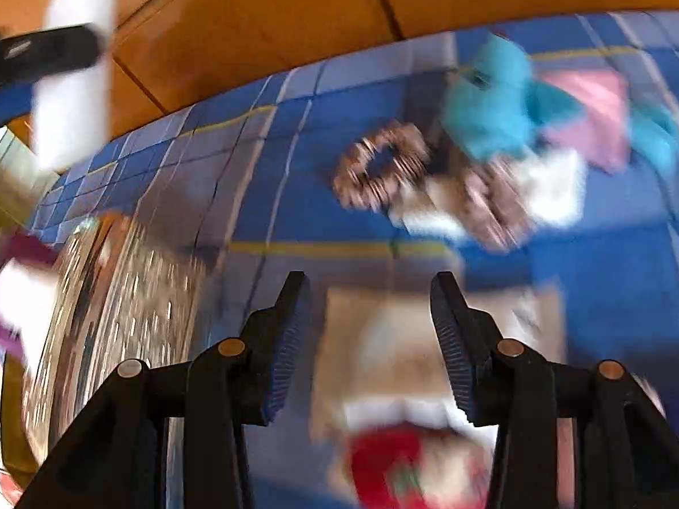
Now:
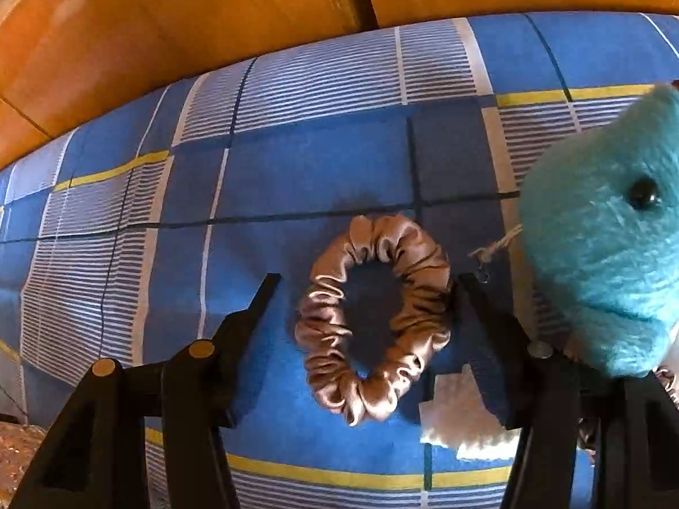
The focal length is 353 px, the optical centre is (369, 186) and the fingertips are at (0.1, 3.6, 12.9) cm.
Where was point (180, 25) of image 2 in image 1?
[272, 41]
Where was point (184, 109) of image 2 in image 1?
[284, 84]
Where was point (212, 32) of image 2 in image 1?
[301, 42]
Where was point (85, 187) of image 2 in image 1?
[207, 131]
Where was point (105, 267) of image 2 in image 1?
[221, 167]
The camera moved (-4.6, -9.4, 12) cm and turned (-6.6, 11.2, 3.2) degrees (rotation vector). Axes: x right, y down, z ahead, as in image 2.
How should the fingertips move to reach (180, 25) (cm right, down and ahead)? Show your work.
Same point in image 1: (272, 41)
Lens distortion: too large to triangulate
Estimated depth ~ 20.4 cm
Right of the camera ~ -13.3 cm
Down from the camera ~ -11.4 cm
Offset = (right, down, depth) - fingertips = (-13.3, -11.4, 20.4) - (0.1, 3.6, 12.9) = (-13.4, -15.0, 7.5) cm
Between the fingers? no
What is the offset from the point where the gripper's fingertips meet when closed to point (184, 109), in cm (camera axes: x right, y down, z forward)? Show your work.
Same point in image 1: (284, 84)
Lens distortion: noticeable, but triangulation still works here
Corrected for the turn = (284, 84) rotated by (6.6, -11.2, -3.2) degrees = (193, 36)
Disparity in y = 36 - 109 = -73 px
Pixels from centre = 36 - 186 = -150 px
Depth = (focal length * move down - pixels from centre * move ahead) / disparity = (353 * (-9.4) - (-150) * 12) / (-73) = (-3318.2 - (-1800)) / (-73) = -1518.2 / (-73) = 20.8 cm
Right of the camera ~ -12.3 cm
Down from the camera ~ -5.1 cm
Offset = (right, down, depth) - fingertips = (-12.3, -5.1, 20.8) - (0.1, 3.6, 12.9) = (-12.4, -8.7, 7.9) cm
Between the fingers? no
